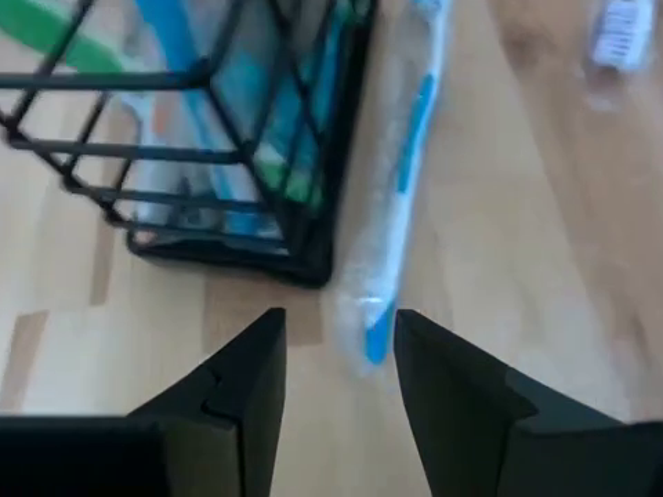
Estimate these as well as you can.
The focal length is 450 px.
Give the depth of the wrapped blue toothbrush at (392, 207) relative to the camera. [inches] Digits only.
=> 6.7
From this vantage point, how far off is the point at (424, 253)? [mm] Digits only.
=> 165
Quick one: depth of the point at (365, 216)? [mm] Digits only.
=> 175
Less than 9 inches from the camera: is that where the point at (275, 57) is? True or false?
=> true
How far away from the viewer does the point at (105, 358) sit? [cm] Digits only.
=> 16.9
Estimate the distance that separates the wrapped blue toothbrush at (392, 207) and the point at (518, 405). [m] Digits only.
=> 0.113
